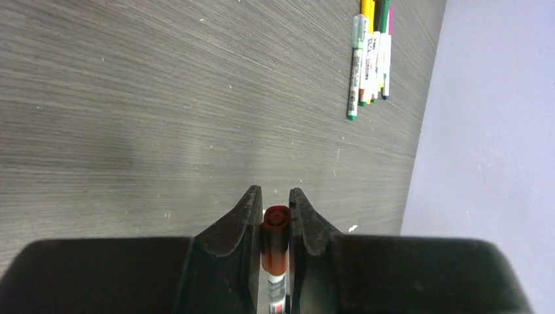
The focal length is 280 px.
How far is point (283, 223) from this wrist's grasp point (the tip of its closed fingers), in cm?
3.1

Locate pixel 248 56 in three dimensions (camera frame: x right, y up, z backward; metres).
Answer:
(-0.025, 0.089, -0.246)

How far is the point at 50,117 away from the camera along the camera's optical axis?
0.495ft

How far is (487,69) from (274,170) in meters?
0.593

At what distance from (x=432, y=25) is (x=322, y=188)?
0.497 m

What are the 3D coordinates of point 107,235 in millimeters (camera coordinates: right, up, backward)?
(-111, -50, -182)

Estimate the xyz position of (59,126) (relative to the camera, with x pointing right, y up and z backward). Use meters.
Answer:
(-0.120, 0.018, -0.155)

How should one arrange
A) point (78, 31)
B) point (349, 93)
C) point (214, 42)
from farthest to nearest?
point (349, 93), point (214, 42), point (78, 31)

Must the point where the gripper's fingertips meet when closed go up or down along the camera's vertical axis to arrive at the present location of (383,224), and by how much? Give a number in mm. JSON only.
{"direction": "down", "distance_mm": 116}

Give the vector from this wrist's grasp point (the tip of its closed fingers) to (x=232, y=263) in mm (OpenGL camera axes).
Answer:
(-6, -3, 94)

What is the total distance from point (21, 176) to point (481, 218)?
0.737 metres

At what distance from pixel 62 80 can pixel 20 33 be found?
0.026m

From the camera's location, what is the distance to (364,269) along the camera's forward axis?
0.106ft

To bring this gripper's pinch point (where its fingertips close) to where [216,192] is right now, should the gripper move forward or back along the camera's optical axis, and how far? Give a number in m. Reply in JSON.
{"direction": "forward", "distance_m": 0.094}

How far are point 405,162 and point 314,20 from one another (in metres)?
0.431

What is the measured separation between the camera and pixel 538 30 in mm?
561

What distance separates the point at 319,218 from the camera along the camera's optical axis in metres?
0.098

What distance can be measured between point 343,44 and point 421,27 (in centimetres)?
31.8

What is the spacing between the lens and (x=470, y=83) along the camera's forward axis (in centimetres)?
62.6

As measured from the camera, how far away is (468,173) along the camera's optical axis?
61.7 centimetres

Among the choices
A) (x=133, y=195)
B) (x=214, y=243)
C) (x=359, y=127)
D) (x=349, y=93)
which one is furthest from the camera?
(x=359, y=127)

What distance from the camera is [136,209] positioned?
0.636 feet

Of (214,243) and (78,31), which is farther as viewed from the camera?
(78,31)

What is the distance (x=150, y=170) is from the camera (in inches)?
7.75

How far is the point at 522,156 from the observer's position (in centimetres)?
56.1

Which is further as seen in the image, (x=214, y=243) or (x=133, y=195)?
(x=133, y=195)

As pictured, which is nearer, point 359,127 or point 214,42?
point 214,42
